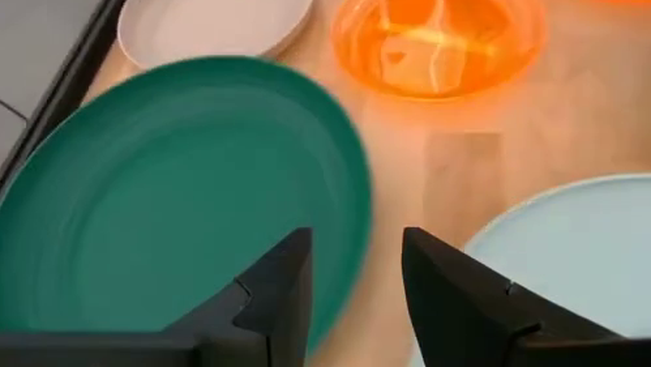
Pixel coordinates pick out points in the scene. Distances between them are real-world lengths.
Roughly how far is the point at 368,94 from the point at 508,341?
26.9cm

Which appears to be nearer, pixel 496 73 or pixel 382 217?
pixel 382 217

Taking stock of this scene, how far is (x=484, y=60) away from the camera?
0.309m

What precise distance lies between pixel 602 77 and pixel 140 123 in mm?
328

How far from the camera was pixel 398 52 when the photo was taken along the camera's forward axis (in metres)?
0.328

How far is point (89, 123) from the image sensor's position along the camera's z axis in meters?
0.304

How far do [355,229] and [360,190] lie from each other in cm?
2.3

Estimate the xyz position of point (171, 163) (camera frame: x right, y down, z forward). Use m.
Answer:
(-0.112, -0.014, 0.306)

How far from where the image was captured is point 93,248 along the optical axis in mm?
283

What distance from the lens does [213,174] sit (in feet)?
0.978

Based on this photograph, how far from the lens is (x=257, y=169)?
11.46 inches

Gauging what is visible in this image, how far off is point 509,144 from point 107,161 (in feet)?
0.917

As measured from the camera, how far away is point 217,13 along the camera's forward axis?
15.64 inches

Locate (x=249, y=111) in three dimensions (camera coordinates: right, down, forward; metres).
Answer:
(-0.054, -0.051, 0.301)

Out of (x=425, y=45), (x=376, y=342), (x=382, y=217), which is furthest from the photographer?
(x=425, y=45)

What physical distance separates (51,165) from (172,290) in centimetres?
12.8

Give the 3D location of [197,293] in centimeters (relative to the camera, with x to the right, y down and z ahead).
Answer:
(-7.9, 6.7, 25.9)

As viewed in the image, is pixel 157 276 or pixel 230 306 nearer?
pixel 230 306

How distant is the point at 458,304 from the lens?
77 mm

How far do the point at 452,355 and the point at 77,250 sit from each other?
10.92 inches

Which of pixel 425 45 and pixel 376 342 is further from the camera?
pixel 425 45

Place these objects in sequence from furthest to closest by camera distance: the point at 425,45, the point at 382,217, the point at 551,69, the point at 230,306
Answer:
the point at 425,45, the point at 551,69, the point at 382,217, the point at 230,306

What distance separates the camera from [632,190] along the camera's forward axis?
228mm
